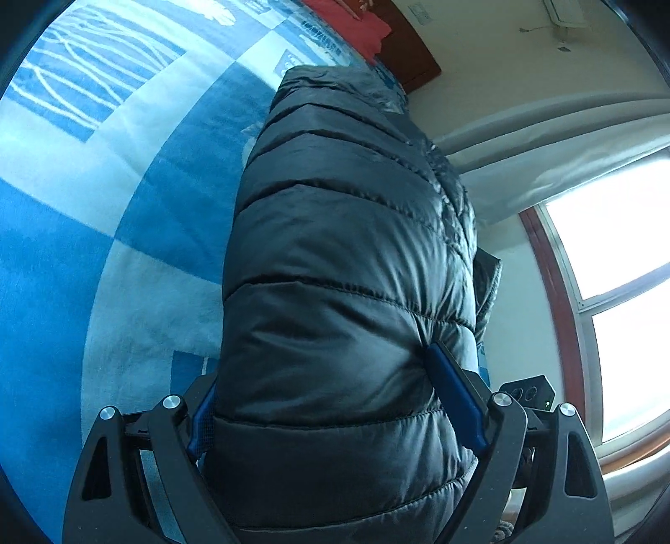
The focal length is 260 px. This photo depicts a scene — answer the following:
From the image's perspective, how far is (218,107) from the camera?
151 mm

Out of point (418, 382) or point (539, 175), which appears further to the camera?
point (539, 175)

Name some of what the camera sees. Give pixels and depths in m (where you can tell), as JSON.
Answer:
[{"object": "dark wooden headboard", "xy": [418, 62]}, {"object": "black quilted puffer jacket", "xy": [344, 293]}, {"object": "bed", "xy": [125, 201], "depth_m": 0.090}]

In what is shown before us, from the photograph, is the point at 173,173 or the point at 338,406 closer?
the point at 338,406

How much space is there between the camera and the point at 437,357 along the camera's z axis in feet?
0.321

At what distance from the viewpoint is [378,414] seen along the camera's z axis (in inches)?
3.19

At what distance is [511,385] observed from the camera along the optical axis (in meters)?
0.250

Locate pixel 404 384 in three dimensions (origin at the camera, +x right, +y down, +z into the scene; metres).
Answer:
(0.026, 0.041, 0.092)

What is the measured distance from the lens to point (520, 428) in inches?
2.05

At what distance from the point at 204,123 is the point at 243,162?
1.75 inches

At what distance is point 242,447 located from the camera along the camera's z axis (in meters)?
0.065

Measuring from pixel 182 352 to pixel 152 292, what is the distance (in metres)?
0.033

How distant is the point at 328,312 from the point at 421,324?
4.6cm

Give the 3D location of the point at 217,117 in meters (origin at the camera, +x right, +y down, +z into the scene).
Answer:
(-0.091, -0.123, 0.150)

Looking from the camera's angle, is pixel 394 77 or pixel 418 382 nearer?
pixel 418 382

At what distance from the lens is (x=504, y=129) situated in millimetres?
725

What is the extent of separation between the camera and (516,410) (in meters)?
0.060

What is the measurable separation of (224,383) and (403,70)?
1872 mm
